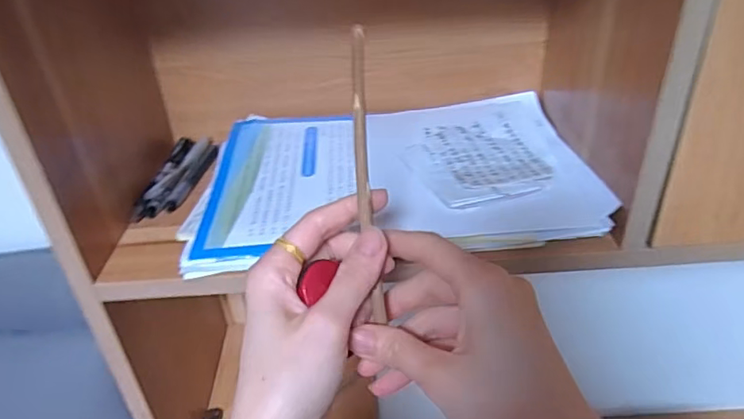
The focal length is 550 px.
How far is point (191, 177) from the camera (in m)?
0.497
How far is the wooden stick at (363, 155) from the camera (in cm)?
30.0
